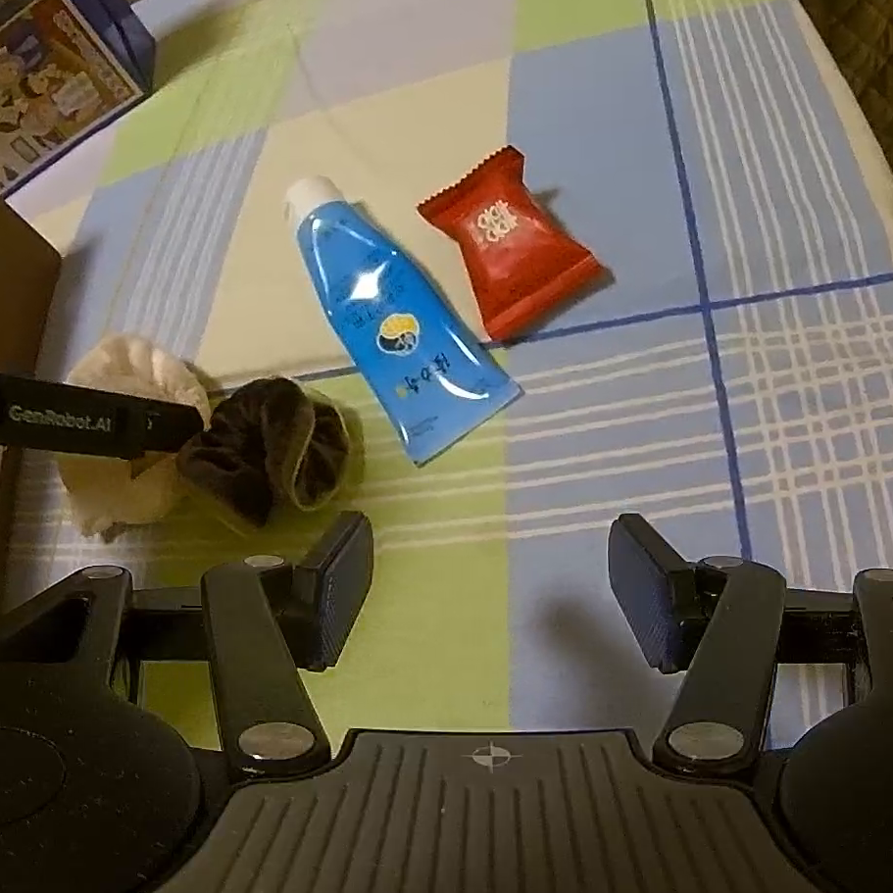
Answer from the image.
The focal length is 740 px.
Input: Which way should the pastel checked cloth at (772, 385) slide to reach the farther side edge of the photo, right or left?
1: right
2: left
Output: 2
Input: Splitting the image down the middle and listing items per half, on which half's list, right or left, does the pastel checked cloth at (772, 385) not appear?
1: left
2: right
Output: 1
